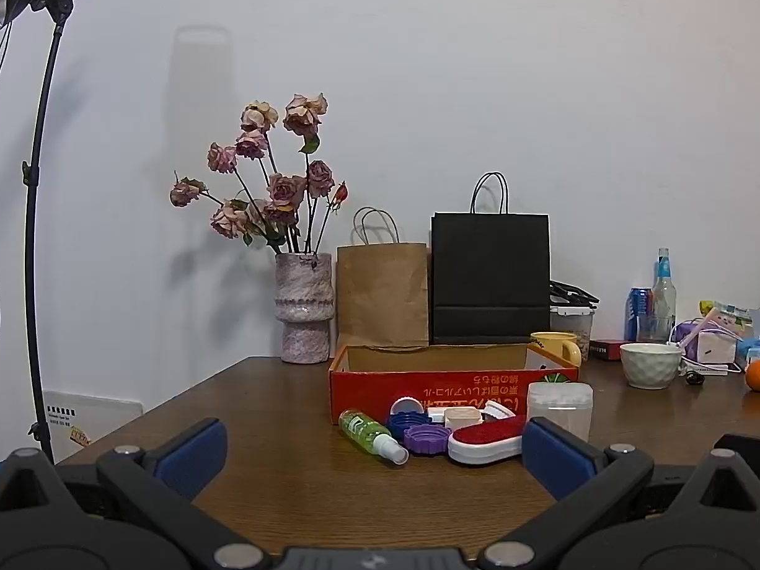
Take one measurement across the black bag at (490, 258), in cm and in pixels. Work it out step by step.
Actual size ≈ 25.4 cm
Edges: (431, 258), (548, 258)
Size in the image = 548 - 431 = 117 px
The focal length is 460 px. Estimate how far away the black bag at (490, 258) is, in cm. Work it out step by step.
Depth = focal length × actual size / size in the image = 460 × 25.4 / 117 = 99.9 cm
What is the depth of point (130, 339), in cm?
114.5
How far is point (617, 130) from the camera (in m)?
1.00
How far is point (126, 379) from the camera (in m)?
1.16
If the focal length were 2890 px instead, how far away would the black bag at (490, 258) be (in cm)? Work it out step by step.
Depth = focal length × actual size / size in the image = 2890 × 25.4 / 117 = 627.4 cm
